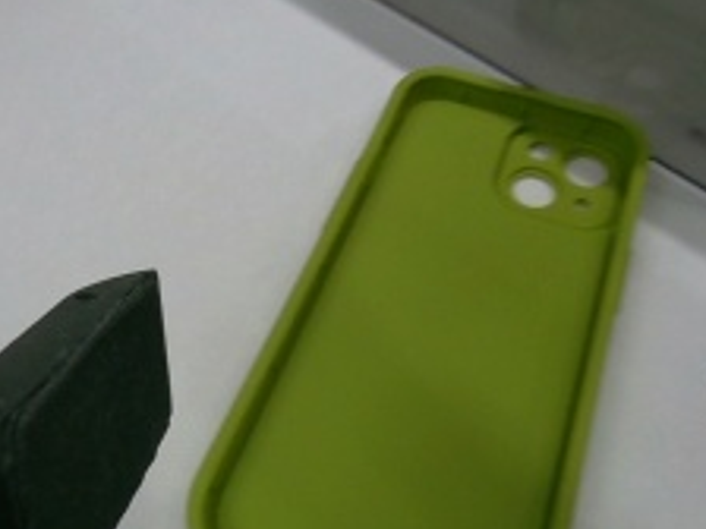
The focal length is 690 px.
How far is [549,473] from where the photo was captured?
0.156 metres

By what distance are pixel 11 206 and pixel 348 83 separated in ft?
0.358

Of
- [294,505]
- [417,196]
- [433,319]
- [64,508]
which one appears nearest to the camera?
[64,508]

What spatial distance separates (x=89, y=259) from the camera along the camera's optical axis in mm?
193

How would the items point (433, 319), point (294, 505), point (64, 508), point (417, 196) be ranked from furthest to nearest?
point (417, 196) > point (433, 319) > point (294, 505) > point (64, 508)

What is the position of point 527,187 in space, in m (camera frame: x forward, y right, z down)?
(0.200, 0.052, -0.023)

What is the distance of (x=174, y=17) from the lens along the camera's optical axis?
0.246 meters

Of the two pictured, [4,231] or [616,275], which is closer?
[616,275]

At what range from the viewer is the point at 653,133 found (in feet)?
0.637

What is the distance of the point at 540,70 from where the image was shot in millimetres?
211

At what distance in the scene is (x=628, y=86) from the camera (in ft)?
0.633

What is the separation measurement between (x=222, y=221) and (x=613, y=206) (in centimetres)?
11.3

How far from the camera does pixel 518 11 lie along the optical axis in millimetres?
207

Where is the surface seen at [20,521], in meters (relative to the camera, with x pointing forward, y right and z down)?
(0.065, -0.031, 0.024)

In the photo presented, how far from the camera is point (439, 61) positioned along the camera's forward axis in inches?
9.02

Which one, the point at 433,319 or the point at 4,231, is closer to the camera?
the point at 433,319

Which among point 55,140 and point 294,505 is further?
point 55,140

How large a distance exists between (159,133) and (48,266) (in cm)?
5.3

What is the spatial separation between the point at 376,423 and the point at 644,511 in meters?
0.064

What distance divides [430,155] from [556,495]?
104mm

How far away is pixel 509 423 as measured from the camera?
163 mm

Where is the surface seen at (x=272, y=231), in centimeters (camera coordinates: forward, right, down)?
(19.6, -2.2, -0.9)

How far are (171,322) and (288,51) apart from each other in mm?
106
